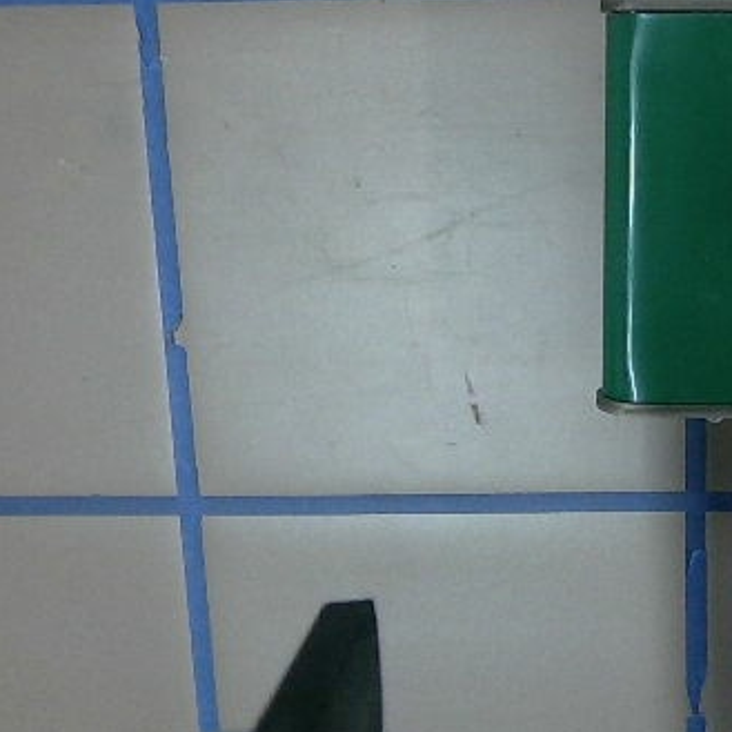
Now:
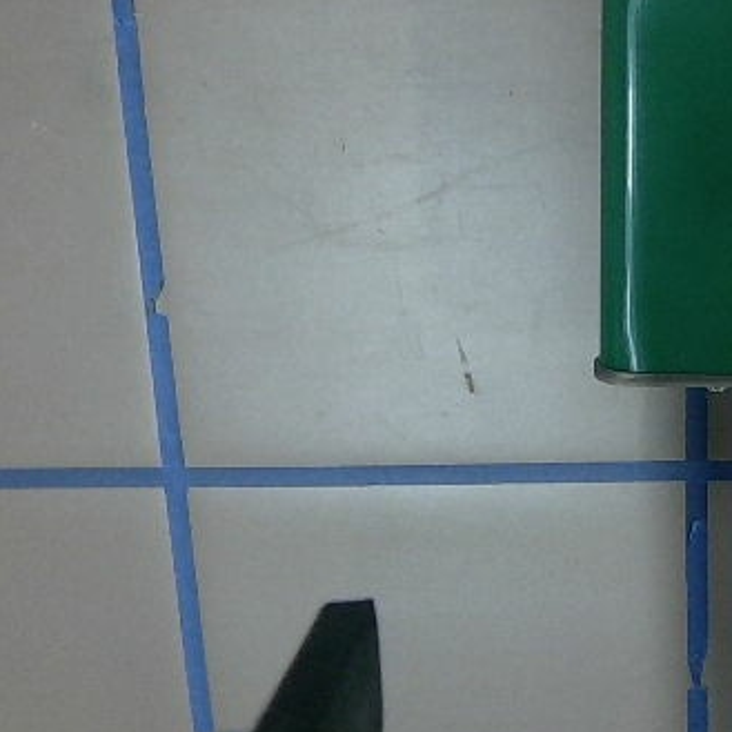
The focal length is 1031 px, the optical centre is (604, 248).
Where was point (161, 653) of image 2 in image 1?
[170, 679]
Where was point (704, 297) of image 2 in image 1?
[702, 329]
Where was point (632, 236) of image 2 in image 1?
[634, 271]
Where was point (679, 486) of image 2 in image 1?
[678, 516]
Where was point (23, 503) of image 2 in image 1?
[39, 530]
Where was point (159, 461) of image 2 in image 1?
[174, 490]
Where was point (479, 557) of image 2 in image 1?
[483, 585]
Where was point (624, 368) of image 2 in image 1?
[625, 398]
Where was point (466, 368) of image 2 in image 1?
[472, 399]
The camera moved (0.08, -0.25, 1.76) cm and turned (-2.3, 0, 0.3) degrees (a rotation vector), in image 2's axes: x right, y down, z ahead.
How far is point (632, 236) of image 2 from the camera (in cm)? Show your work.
In image 1: (634, 271)
Lens distortion: small
With the camera's turn undone = (634, 271) rotated by (2.3, 0, -0.3) degrees = (634, 229)
Disparity in y = 229 - 236 = -7 px, too small to triangulate
Depth ~ 37.5 cm
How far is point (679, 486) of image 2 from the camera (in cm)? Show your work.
In image 1: (678, 516)
Lens distortion: small
With the camera's turn undone = (678, 516) rotated by (2.3, 0, -0.3) degrees = (679, 472)
Disparity in y = 472 - 486 = -14 px
Pixels from centre = 472 - 248 = 224 px
Depth = (focal length * move down - pixels from centre * move ahead) / disparity = (1031 * (-0.25) - 224 * 1.76) / (-14) = (-257.75 - 394.24) / (-14) = -651.99 / (-14) = 46.6 cm
